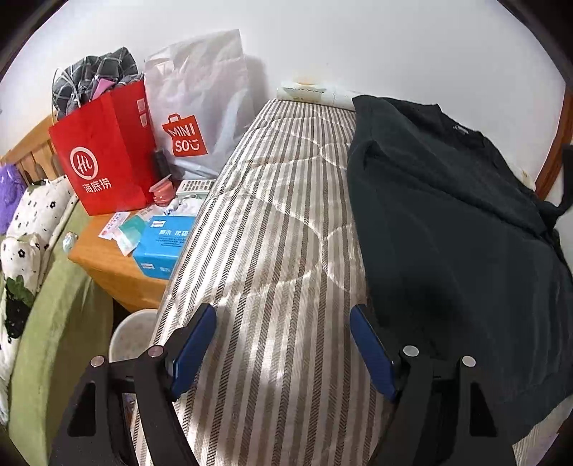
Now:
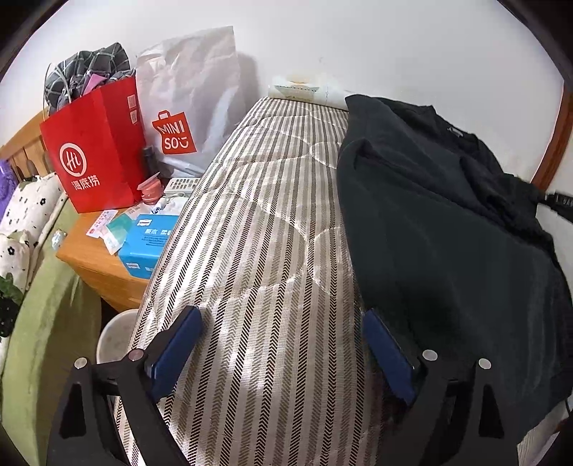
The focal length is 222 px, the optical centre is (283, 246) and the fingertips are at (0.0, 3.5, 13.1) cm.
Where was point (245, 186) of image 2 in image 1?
[260, 188]
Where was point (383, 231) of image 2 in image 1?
[392, 228]
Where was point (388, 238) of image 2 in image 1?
[397, 236]
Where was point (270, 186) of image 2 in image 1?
[284, 186]
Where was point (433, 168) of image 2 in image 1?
[439, 166]
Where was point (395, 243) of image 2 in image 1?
[404, 240]
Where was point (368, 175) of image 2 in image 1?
[376, 174]
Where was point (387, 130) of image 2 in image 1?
[393, 130]
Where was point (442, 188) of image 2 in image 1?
[447, 186]
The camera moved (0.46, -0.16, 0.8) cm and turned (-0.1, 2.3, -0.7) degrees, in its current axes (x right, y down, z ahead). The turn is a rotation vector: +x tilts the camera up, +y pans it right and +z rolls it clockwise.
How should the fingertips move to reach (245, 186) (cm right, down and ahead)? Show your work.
In image 1: (260, 188)
Lens distortion: small
Without the rotation = (260, 188) rotated by (0.1, -2.3, 0.7) degrees = (252, 187)
Disparity in x = 252 − 245 = 7 px, too small to triangulate
Estimated depth ≈ 18.6 cm
Right of the camera ≈ -3.2 cm
Down from the camera ≈ -5.2 cm
Offset = (right, down, depth) − fingertips = (-3.2, -5.2, 18.6) − (0.0, 3.5, 13.1) = (-3.2, -8.7, 5.5) cm
Between the fingers? no
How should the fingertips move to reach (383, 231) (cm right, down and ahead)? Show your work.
In image 1: (392, 228)
Lens distortion: small
Without the rotation = (392, 228) rotated by (0.1, -2.3, 0.7) degrees = (381, 229)
Disparity in x = 381 − 383 = -2 px, too small to triangulate
Estimated depth ≈ 15.0 cm
Right of the camera ≈ 7.3 cm
Down from the camera ≈ -1.1 cm
Offset = (right, down, depth) − fingertips = (7.3, -1.1, 15.0) − (0.0, 3.5, 13.1) = (7.3, -4.6, 1.9) cm
Between the fingers? no
